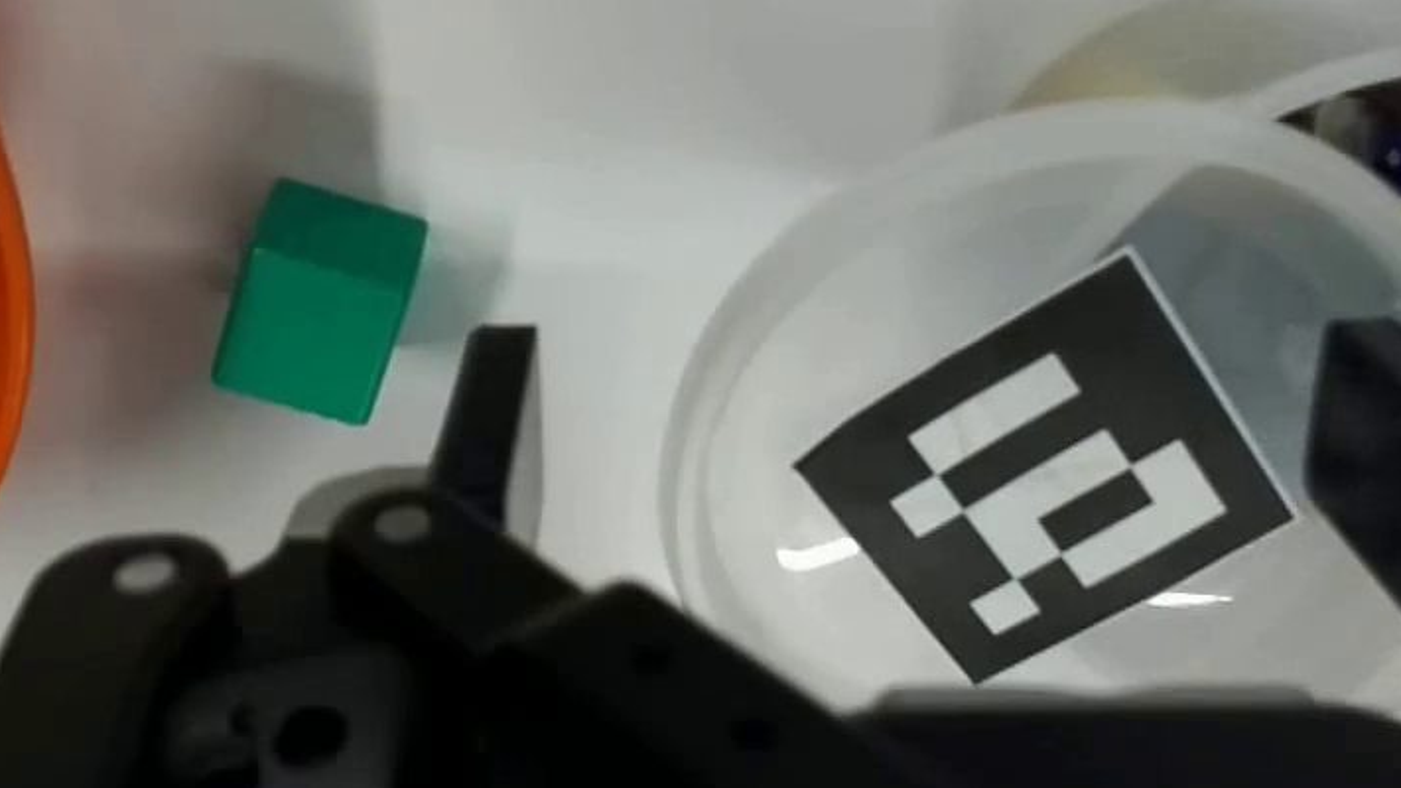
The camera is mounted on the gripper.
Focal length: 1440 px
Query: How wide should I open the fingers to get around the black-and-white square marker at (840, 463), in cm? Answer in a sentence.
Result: From the image, the width of the black-and-white square marker at (840, 463) is estimated at 5.8cm.
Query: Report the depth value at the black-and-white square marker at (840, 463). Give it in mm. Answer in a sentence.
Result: Looking through the camera, the black-and-white square marker at (840, 463) is about 219mm away.
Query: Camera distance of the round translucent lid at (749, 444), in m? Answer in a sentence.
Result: The depth of the round translucent lid at (749, 444) is 0.219m.
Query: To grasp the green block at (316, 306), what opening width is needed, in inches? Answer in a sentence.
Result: The green block at (316, 306) is approximately 1.1in in width.
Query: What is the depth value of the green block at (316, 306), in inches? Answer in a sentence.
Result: The estimated depth of the green block at (316, 306) from the camera is 9.8in.
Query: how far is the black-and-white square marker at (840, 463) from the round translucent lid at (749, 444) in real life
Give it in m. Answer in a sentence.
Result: From the round translucent lid at (749, 444) to the black-and-white square marker at (840, 463) it is 0.014m.
